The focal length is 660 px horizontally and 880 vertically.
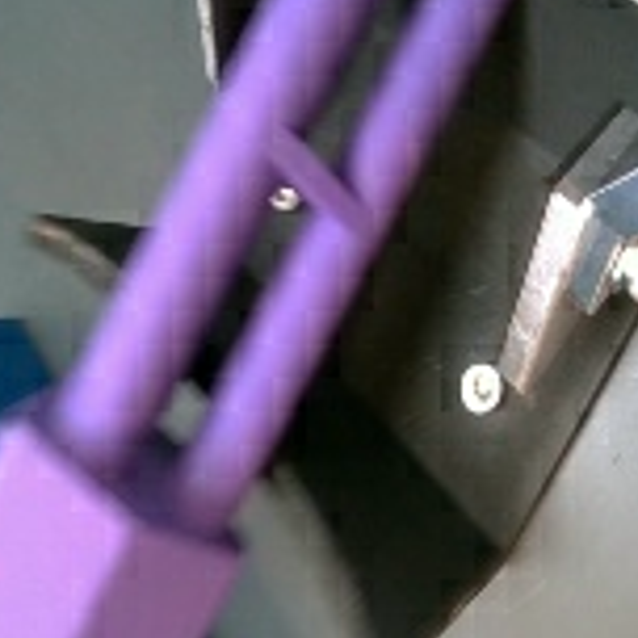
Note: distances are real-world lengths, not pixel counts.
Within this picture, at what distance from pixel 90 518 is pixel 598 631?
4.92 inches

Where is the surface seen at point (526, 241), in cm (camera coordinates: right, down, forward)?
(5.3, -1.5, 16.6)

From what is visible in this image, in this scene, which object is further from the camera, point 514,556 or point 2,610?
point 514,556

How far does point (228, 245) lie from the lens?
123mm

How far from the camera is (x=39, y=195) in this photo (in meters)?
0.292

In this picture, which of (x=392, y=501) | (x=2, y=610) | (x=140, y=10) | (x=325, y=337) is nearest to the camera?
(x=2, y=610)

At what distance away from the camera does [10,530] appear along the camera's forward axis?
0.383 feet

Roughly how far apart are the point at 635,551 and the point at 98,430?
0.416ft

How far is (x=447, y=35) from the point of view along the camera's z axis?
0.134 m

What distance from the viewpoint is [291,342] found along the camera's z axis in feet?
0.446

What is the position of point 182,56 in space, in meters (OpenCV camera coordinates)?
(-0.050, -0.072, 0.242)

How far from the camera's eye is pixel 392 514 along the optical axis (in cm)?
15.5

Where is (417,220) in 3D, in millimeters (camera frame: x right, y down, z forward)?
(28, -21, 183)

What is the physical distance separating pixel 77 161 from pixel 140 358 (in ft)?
0.585

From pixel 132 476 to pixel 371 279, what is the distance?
0.287ft

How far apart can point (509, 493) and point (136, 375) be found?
9.9cm

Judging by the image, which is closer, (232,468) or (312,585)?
(232,468)

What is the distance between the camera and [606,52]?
134mm

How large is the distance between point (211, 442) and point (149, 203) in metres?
0.135

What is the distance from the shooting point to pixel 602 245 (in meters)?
0.104

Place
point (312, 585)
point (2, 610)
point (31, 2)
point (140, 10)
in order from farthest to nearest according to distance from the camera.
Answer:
point (31, 2) > point (140, 10) > point (312, 585) > point (2, 610)

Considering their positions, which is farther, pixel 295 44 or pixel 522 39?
pixel 522 39

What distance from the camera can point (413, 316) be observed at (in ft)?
0.603
